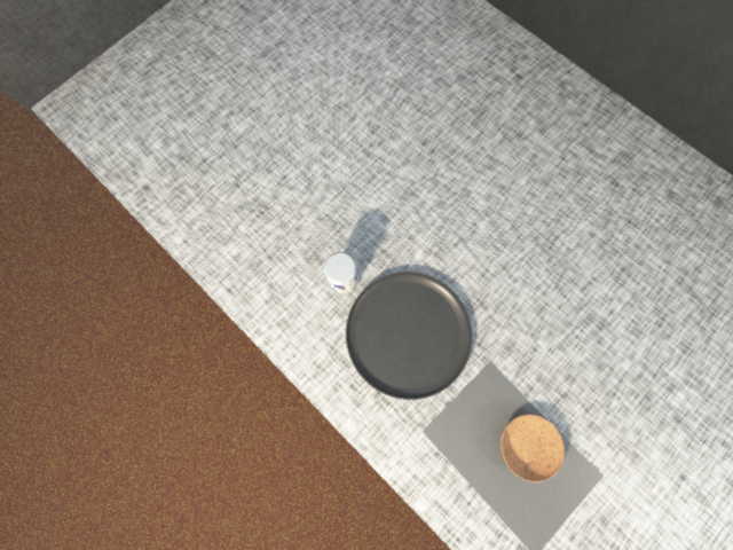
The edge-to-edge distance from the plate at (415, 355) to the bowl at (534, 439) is 5 in.
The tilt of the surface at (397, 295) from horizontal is 0 degrees.
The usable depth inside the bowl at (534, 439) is 1 in.
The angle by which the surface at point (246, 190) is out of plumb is 90 degrees.
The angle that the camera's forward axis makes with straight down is 12 degrees.
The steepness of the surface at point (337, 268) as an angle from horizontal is 0 degrees.
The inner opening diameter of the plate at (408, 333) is 11 in.
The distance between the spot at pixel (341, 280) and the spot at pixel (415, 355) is 10 in.
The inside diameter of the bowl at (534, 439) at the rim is 5 in.
